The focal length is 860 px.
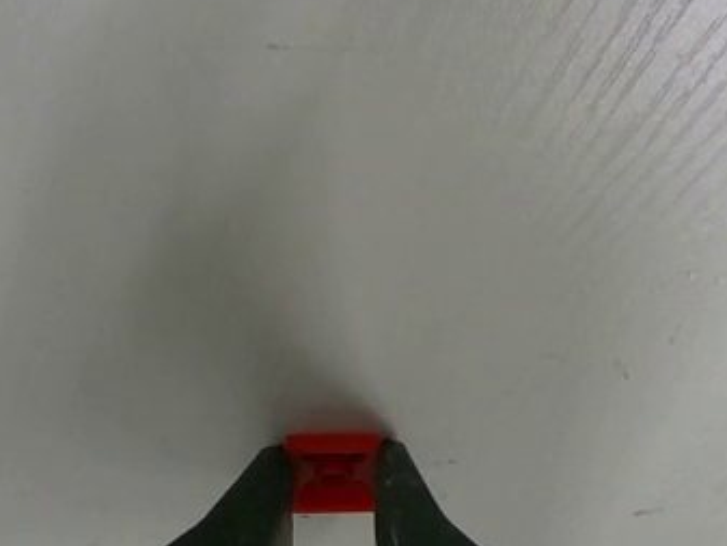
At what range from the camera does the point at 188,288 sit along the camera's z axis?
129mm

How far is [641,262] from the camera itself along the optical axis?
0.411 ft

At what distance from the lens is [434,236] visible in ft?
0.41

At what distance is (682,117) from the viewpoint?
114 millimetres

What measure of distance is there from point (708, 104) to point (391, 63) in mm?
42

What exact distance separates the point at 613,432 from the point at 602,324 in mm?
23

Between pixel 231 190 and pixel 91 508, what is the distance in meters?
0.07

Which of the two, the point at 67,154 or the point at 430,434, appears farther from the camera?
the point at 430,434

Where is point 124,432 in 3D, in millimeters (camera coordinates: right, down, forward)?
(-41, 27, 144)

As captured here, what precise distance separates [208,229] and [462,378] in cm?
4.7

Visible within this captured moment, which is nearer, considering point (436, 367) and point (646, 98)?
point (646, 98)

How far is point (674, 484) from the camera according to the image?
149mm

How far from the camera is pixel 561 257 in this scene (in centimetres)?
12.5

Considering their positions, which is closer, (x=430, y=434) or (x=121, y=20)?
(x=121, y=20)

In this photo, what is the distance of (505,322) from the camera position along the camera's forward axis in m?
0.13

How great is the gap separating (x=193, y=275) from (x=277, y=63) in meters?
0.04

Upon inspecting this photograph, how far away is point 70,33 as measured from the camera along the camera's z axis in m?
0.11

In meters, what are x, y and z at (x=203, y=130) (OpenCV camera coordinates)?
(-0.021, -0.019, 0.116)

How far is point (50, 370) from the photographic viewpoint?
0.450 ft

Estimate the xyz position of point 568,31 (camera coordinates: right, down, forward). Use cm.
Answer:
(2.5, -3.0, 10.8)

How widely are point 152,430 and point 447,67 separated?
3.06 inches
